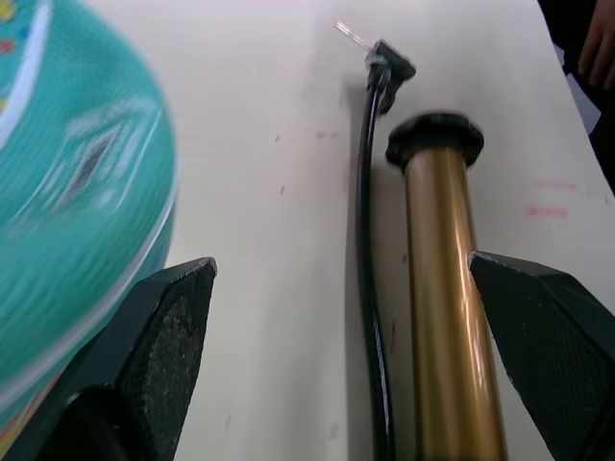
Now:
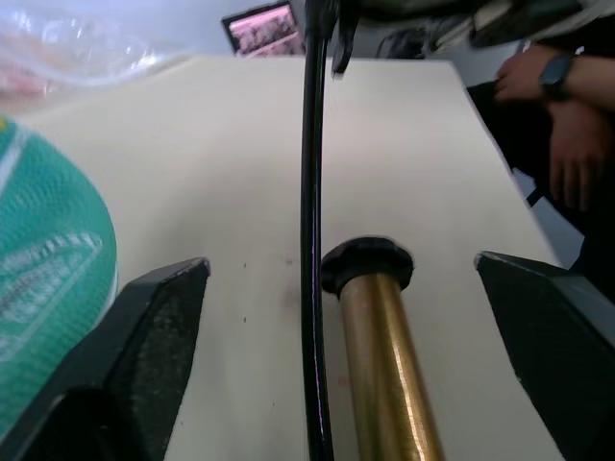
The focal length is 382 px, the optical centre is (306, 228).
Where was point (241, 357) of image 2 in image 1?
[291, 229]
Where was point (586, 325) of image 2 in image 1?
on the gripper
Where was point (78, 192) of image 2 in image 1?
[122, 55]
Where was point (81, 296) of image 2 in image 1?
[151, 167]
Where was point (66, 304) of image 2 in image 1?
[140, 175]
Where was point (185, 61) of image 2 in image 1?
out of view
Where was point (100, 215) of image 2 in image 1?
[149, 81]
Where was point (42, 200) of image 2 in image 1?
[89, 63]
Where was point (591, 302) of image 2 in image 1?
on the gripper
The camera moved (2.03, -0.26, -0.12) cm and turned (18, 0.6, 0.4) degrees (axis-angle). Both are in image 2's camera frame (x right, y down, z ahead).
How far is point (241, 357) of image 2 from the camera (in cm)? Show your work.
Same point in image 1: (291, 229)
Lens distortion: small
Without the rotation = (291, 229) rotated by (-18, -0.6, -0.4) degrees = (287, 353)
Disparity in x = 287 - 241 = 46 px
Pixels from centre = 287 - 306 = -19 px
Depth = (focal length * move right - pixels from centre * move ahead) / disparity = (382 * 2.03 - (-19) * (-0.12)) / 46 = (775.46 - 2.28) / 46 = 773.18 / 46 = 16.8 cm
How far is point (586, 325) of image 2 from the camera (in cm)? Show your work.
Same point in image 1: it moves with the camera, so can't triangulate
Estimated depth ≈ 6.2 cm
